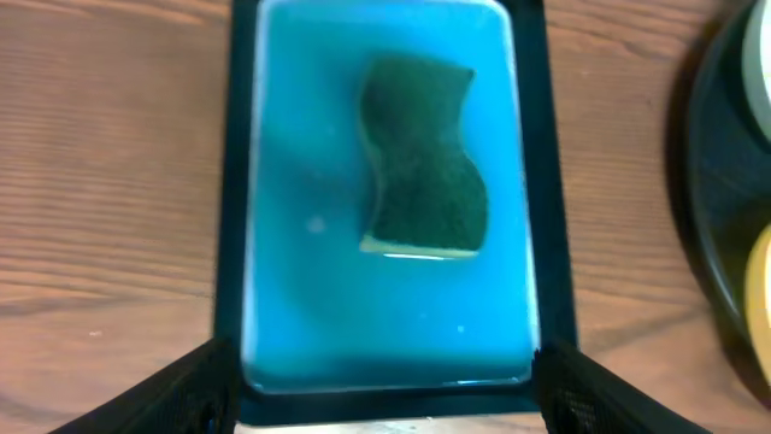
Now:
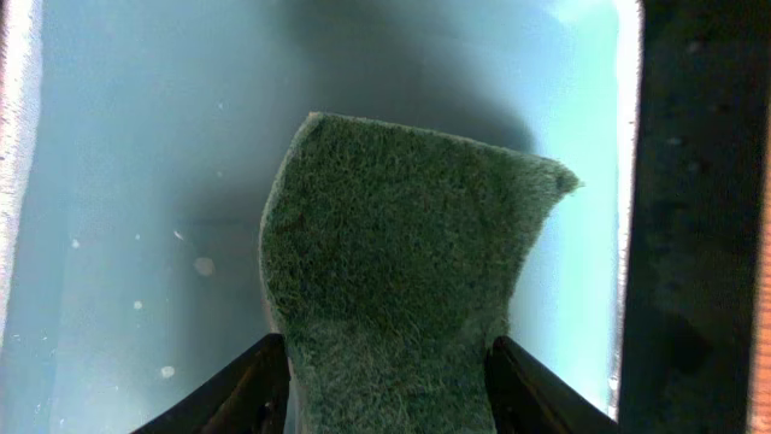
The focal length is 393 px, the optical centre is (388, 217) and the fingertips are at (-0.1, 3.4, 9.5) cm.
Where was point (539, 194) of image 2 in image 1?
[460, 82]
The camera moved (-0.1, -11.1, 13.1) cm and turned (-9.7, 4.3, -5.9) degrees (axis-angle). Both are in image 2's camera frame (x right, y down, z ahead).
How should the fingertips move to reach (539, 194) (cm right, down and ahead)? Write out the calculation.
In image 1: (460, 82)
Lens distortion: small
With the camera's turn undone = (460, 82) rotated by (9.7, -4.3, 5.9) degrees = (452, 12)
Shift in y = 12 - 194 = -182 px
Pixels from centre = 12 - 217 = -205 px
Depth = (focal length · move down - pixels from centre · move ahead) / shift = (393 · (-11.1) - (-205) · 13.1) / (-182) = (-4362.3 - (-2685.5)) / (-182) = -1676.8 / (-182) = 9.2 cm
Right of the camera = (x - centre x) · depth / focal length = (539 - 388) · 9.2 / 393 = 3.5 cm
Down from the camera = (y - centre y) · depth / focal length = (194 - 217) · 9.2 / 393 = -0.5 cm
From the fingertips = (right, down, depth) - fingertips = (3.5, -0.5, 9.2) - (-0.1, 3.4, 9.5) = (3.6, -3.9, -0.3) cm
Between the fingers? no
